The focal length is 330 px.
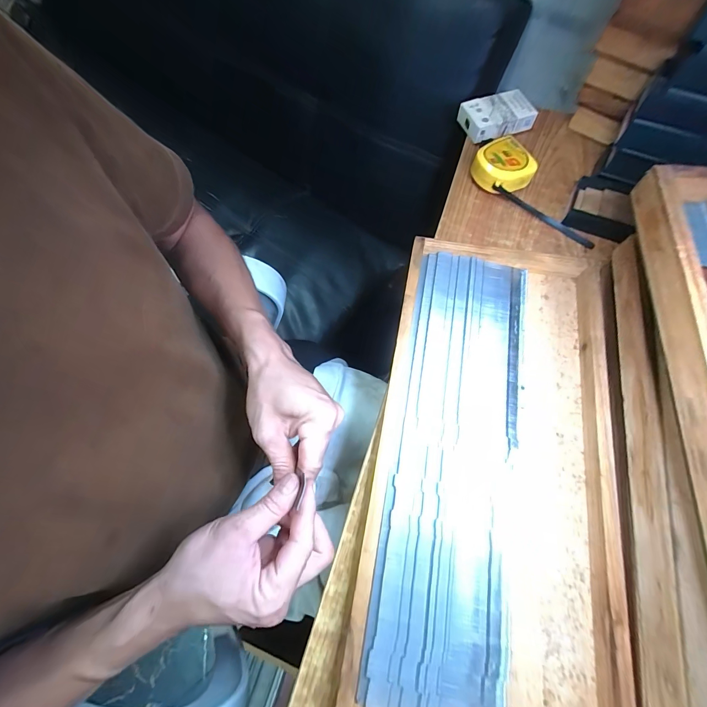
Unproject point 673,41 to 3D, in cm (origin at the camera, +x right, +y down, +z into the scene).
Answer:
(33.9, -33.1, 34.6)

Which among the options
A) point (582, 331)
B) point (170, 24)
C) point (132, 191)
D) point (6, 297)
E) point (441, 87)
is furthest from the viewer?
point (170, 24)

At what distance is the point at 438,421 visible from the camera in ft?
1.016

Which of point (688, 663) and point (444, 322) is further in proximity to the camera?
point (444, 322)

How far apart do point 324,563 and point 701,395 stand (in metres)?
0.285

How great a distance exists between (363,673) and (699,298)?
0.355m

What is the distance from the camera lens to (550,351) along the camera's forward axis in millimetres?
339

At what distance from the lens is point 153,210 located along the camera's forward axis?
278 mm

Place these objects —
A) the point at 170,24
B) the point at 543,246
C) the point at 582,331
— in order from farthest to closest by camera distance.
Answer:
the point at 170,24 → the point at 543,246 → the point at 582,331

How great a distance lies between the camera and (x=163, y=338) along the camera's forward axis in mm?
264

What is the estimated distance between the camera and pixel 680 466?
0.752 ft

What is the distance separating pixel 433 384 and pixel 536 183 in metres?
0.319

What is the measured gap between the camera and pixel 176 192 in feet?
0.990

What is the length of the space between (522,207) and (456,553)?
39.6cm

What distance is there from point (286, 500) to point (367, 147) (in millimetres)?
826

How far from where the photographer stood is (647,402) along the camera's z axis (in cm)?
26.3

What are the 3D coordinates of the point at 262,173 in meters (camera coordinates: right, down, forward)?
(-0.303, -0.604, 1.095)

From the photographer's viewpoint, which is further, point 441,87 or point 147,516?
point 441,87

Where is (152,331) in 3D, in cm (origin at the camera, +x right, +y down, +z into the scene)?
(-15.6, -1.7, 25.3)

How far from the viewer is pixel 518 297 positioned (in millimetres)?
360

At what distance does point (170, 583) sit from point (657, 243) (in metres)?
0.428

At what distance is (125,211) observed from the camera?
234mm

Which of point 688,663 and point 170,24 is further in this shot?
point 170,24
